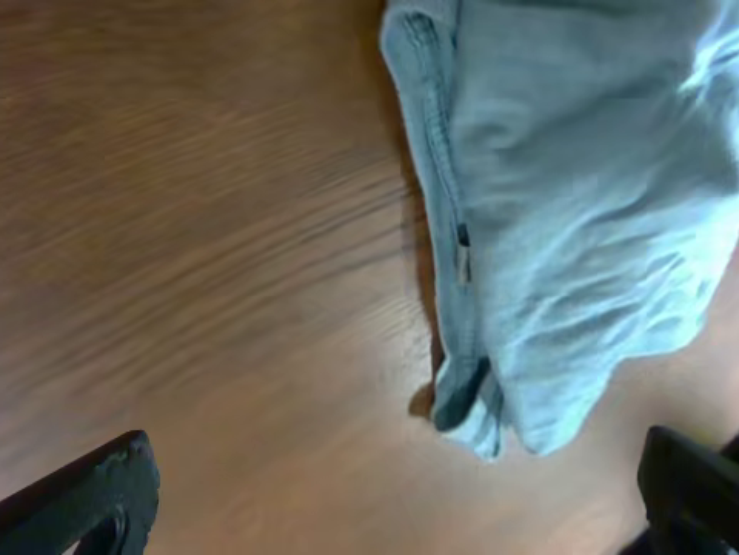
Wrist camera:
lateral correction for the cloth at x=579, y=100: right
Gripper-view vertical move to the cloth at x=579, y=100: up
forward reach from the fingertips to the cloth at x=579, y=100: 13.0 cm
